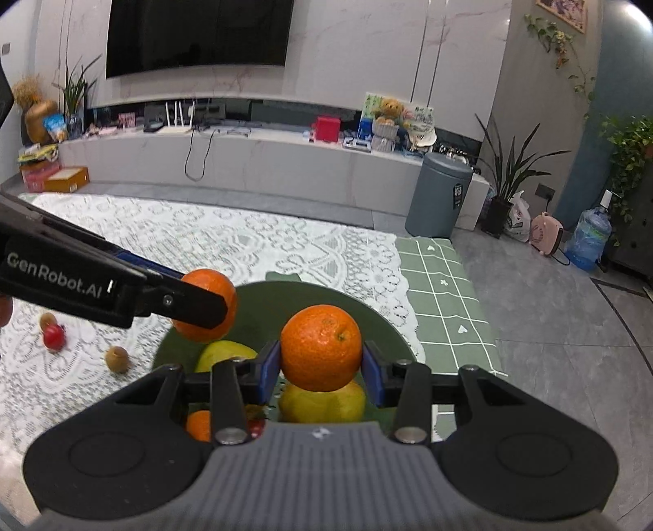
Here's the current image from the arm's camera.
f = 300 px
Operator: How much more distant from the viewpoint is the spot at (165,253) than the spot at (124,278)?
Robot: 13.4 inches
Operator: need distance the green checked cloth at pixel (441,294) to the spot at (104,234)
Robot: 22.5 inches
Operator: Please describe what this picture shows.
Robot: A black gripper holds an orange above a green bowl of fruit on a table, with a living room containing plants and a long low ledge in the background.
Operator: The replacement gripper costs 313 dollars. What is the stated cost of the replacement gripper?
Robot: The replacement gripper costs 313 dollars.
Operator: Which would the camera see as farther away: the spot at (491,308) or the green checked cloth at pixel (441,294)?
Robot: the spot at (491,308)
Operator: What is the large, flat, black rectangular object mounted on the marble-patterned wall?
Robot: It is a television.
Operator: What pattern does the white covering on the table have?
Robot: A floral lace pattern.
